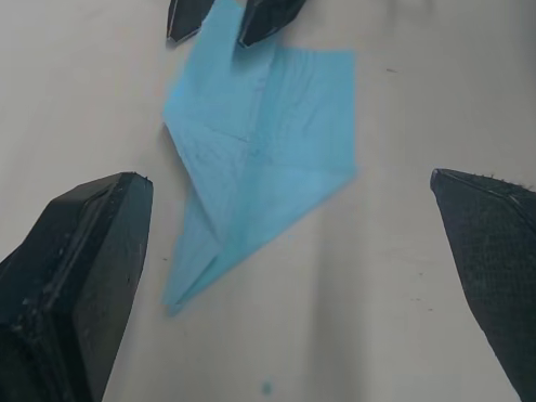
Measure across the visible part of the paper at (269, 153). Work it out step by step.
True size ≈ 8.1 cm
Opposite edges: (178, 153), (353, 154)
Size in pixels = sqrt((353 - 178)^2 + (154 - 153)^2) = 175 px
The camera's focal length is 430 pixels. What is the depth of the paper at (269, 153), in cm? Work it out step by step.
Distance from the camera = focal length * true size / size in pixels = 430 * 8.1 / 175 = 19.9 cm
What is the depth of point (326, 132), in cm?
20.7
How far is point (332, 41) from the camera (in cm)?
24.1
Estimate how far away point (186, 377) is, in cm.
14.9
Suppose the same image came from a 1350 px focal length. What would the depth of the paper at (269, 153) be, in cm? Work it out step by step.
Distance from the camera = focal length * true size / size in pixels = 1350 * 8.1 / 175 = 62.5 cm
